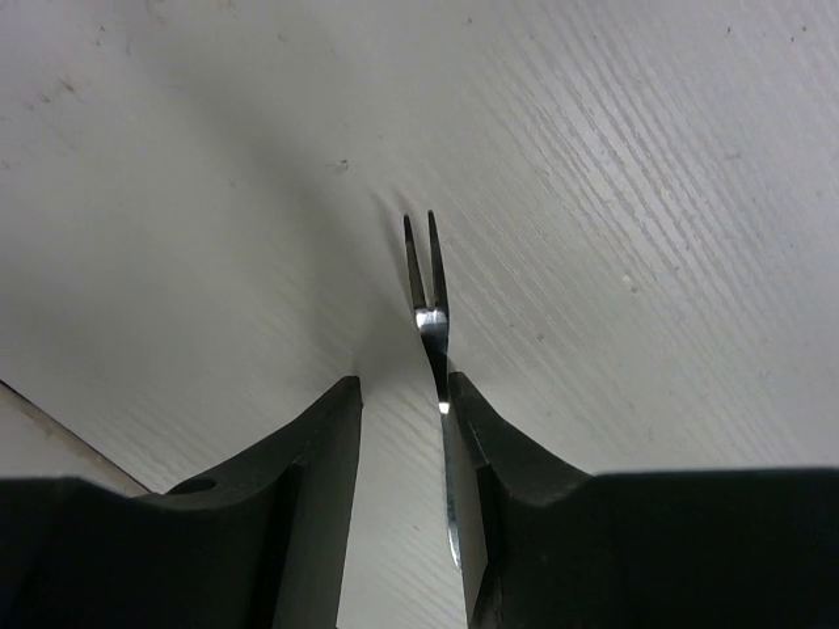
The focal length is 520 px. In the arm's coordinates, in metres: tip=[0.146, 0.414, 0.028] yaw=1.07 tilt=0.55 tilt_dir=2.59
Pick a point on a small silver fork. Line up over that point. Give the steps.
Small silver fork: pixel (433, 323)
Spot straight below the gripper: (403, 381)
Gap right in the image ≈ 0.008 m
Gap up in the image ≈ 0.018 m
Image right, in the arm's axes = (cos(yaw), sin(yaw)) = (cos(1.07), sin(1.07)) = (0.480, 0.877)
Image up, in the arm's axes = (-sin(yaw), cos(yaw)) = (-0.877, 0.480)
Move = gap right × image right + gap up × image up = 0.008 × (0.480, 0.877) + 0.018 × (-0.877, 0.480) = (-0.012, 0.016) m
Goal = tip + move = (0.146, 0.414) + (-0.012, 0.016) = (0.134, 0.430) m
Length of the move = √((-0.012)² + 0.016²) = 0.02000 m
Lined up before moving (within 0.02 m)? 0.02000 ≥ 0.02, so no
